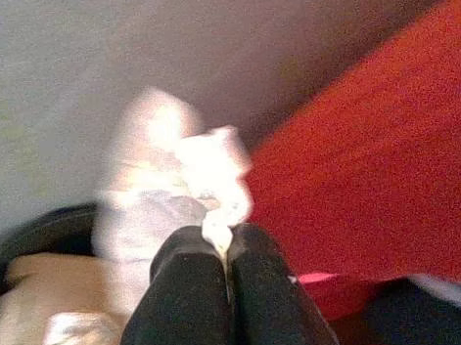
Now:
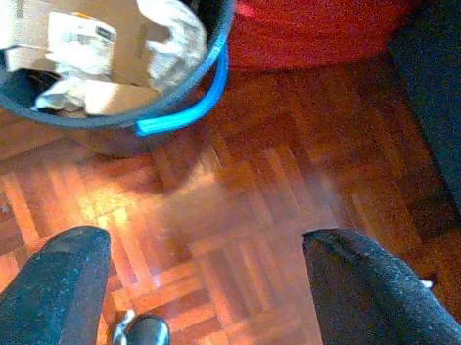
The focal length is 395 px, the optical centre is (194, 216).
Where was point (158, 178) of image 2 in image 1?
out of view
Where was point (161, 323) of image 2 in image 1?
out of view
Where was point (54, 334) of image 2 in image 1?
on the gripper
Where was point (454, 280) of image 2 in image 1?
out of view
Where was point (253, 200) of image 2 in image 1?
out of view
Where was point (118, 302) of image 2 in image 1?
out of view
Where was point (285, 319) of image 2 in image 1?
out of view
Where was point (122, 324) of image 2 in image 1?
out of view
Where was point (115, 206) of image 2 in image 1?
out of view
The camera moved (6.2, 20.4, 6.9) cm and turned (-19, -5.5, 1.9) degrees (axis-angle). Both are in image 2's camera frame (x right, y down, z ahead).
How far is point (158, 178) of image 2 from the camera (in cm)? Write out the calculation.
In image 1: out of view, so can't triangulate
Depth ≈ 66.5 cm
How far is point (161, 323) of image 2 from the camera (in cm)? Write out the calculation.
In image 1: out of view, so can't triangulate
Depth ≈ 63.1 cm
